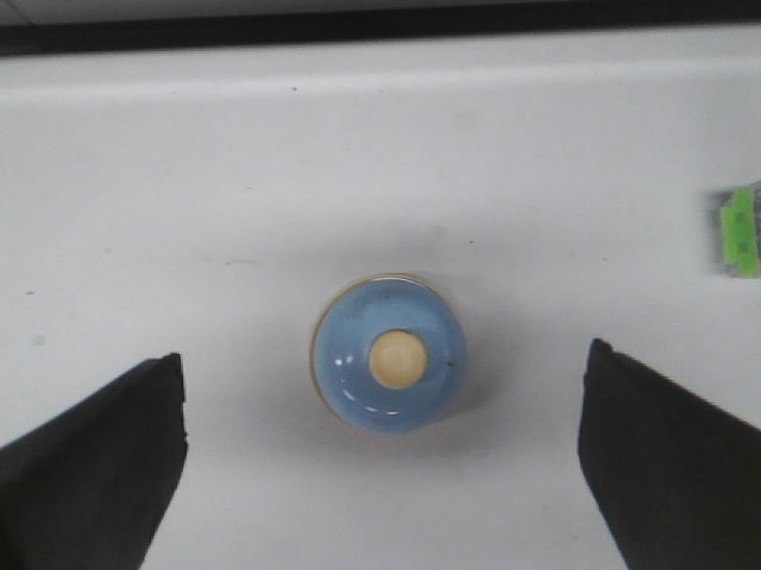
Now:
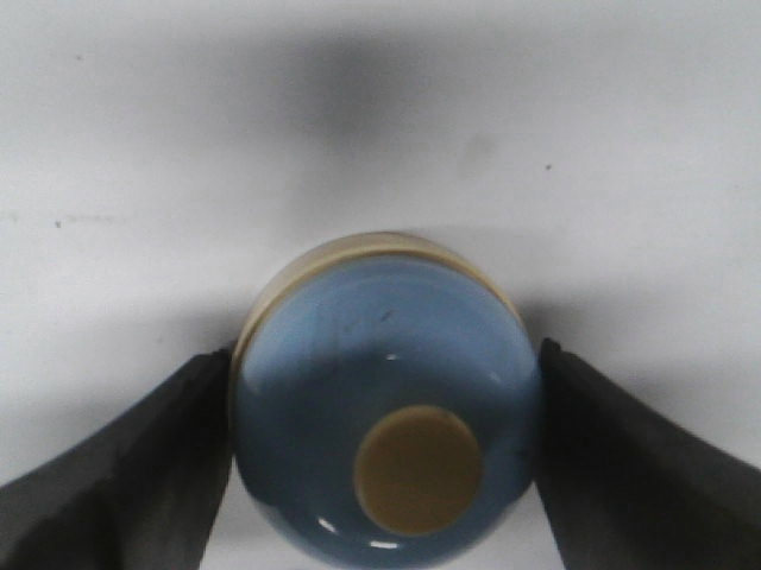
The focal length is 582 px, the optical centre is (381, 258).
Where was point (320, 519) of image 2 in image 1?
[352, 380]
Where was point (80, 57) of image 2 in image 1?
[248, 187]
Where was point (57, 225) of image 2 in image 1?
[227, 263]
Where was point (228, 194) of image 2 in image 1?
[311, 251]
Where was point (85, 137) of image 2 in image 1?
[246, 222]
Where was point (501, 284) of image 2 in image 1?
[448, 302]
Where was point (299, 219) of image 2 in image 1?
[344, 264]
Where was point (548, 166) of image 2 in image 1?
[471, 241]
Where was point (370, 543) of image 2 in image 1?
[374, 395]
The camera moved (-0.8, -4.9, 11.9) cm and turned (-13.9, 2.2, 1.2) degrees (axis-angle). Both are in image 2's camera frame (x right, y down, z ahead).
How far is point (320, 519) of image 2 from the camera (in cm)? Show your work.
In image 1: (352, 380)
Lens distortion: small
With the camera's turn undone = (352, 380) rotated by (13.9, -2.2, -1.2) degrees = (331, 238)
Disparity in y = 238 − 519 = -281 px
Pixels from centre = 238 − 258 = -20 px
Depth = (focal length × move down − pixels from centre × move ahead) / disparity = (582 × (-4.9) − (-20) × 11.9) / (-281) = (-2851.8 − (-238)) / (-281) = -2613.8 / (-281) = 9.3 cm
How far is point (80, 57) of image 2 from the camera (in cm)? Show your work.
In image 1: (248, 187)
Lens distortion: small
With the camera's turn undone = (248, 187) rotated by (13.9, -2.2, -1.2) degrees = (212, 38)
Disparity in x = 212 − 80 = 132 px
Pixels from centre = 212 − 381 = -169 px
Depth = (focal length × move right − pixels from centre × move ahead) / disparity = (582 × (-0.8) − (-169) × 11.9) / 132 = (-465.6 − (-2011.1)) / 132 = 1545.5 / 132 = 11.7 cm
